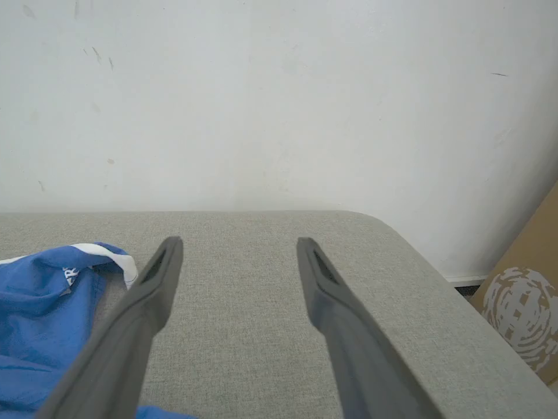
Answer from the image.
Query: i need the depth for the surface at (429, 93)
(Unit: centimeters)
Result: 51.9 cm or so.
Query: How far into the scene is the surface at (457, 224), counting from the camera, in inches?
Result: Roughly 26.9 in from the viewpoint.
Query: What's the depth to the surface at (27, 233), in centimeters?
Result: It's roughly 31.8 cm from the lens.
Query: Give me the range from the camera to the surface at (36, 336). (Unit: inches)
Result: 7.3 in, roughly.
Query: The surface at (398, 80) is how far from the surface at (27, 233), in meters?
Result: It comes to 0.582 m.
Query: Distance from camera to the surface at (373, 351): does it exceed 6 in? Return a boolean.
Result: False
